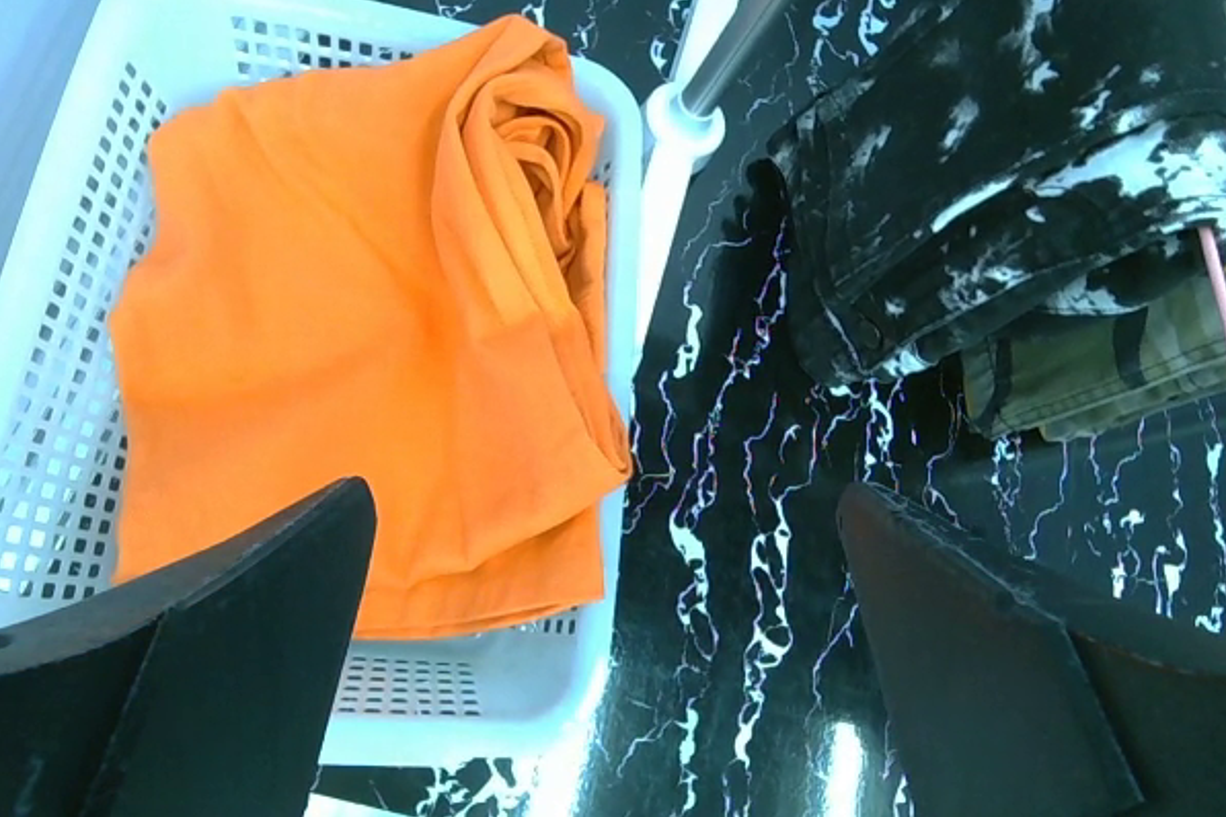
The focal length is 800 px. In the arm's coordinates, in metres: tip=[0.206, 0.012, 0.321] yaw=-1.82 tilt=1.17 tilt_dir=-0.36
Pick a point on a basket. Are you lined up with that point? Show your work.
Basket: at (175, 37)
Going straight down, the gripper lands at: (477, 571)
Gap right in the image ≈ -0.169 m
Gap up in the image ≈ 0.256 m
Image right, in the arm's axes = (cos(yaw), sin(yaw)) = (cos(-1.82), sin(-1.82)) = (-0.247, -0.969)
Image up, in the arm's axes = (-sin(yaw), cos(yaw)) = (0.969, -0.247)
Move = gap right × image right + gap up × image up = -0.169 × (-0.247, -0.969) + 0.256 × (0.969, -0.247) = (0.290, 0.101) m
Target = tip + move = (0.206, 0.012) + (0.290, 0.101) = (0.496, 0.113) m
Distance to move = √(0.290² + 0.101²) = 0.307 m
Lined up (within 0.02 m)? 0.307 ≥ 0.02, so no
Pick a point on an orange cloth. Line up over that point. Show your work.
Orange cloth: at (362, 294)
Going straight down, the gripper lands at: (477, 571)
Gap right in the image ≈ -0.068 m
Gap up in the image ≈ 0.142 m
Image right, in the arm's axes = (cos(yaw), sin(yaw)) = (cos(-1.82), sin(-1.82)) = (-0.247, -0.969)
Image up, in the arm's axes = (-sin(yaw), cos(yaw)) = (0.969, -0.247)
Move = gap right × image right + gap up × image up = -0.068 × (-0.247, -0.969) + 0.142 × (0.969, -0.247) = (0.154, 0.031) m
Target = tip + move = (0.206, 0.012) + (0.154, 0.031) = (0.360, 0.043) m
Distance to move = √(0.154² + 0.031²) = 0.157 m
Lined up to begin with (within 0.02 m)? 0.157 ≥ 0.02, so no
